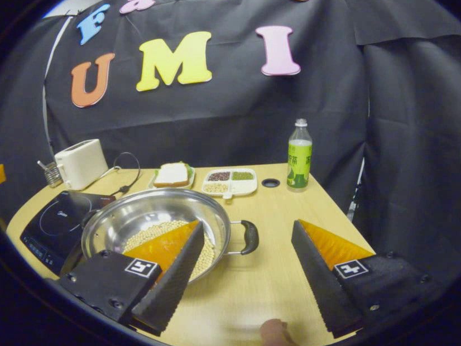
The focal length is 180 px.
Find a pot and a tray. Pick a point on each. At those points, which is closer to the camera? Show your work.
Pot: pixel (158, 205), depth ≈ 34.4 cm
Tray: pixel (239, 187), depth ≈ 50.9 cm
Depths: 34.4 < 50.9
Closer to the camera: pot
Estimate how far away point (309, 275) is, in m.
0.083
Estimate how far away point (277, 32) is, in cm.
62.9
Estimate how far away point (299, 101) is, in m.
0.751
